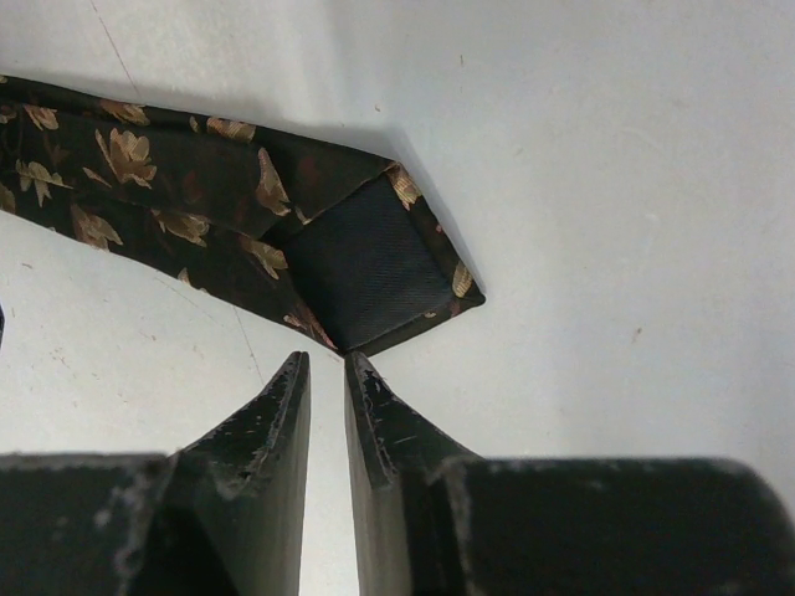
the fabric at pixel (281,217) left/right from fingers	16 millimeters to the left.
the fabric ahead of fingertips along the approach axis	65 millimeters.
